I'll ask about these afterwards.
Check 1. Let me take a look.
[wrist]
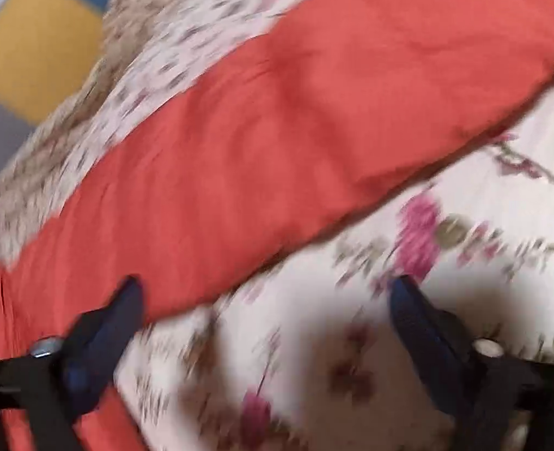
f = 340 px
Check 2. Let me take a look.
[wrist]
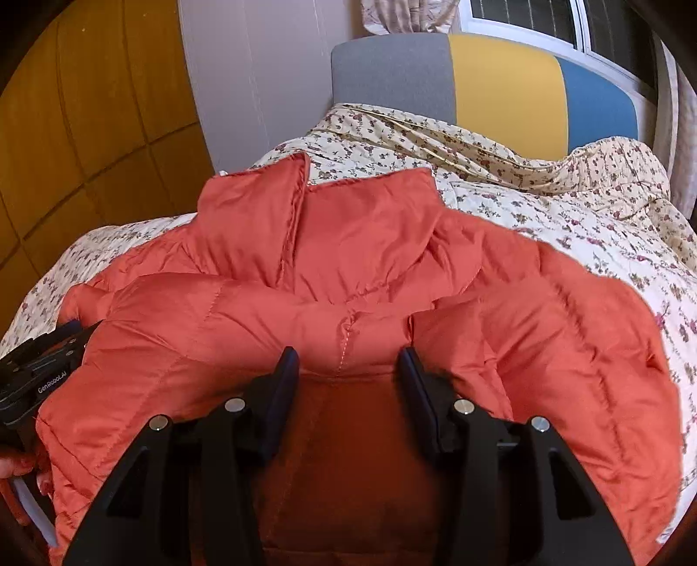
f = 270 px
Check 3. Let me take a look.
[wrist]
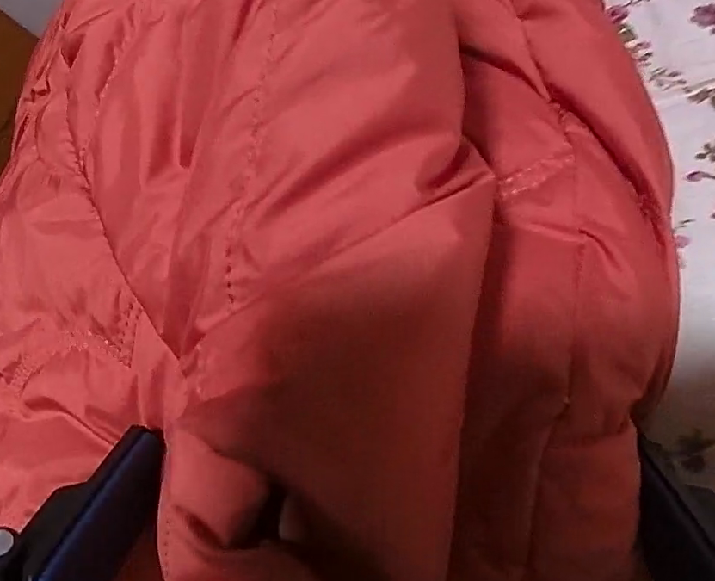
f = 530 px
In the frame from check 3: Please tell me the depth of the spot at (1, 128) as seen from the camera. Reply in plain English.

It's 54.3 inches away.

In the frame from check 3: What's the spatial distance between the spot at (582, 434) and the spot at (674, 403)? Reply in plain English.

Just about 1.7 inches.

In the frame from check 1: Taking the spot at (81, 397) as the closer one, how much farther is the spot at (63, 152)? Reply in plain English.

It's 31.0 inches deeper.

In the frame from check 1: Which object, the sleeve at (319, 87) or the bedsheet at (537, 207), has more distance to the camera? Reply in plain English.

That's the sleeve.

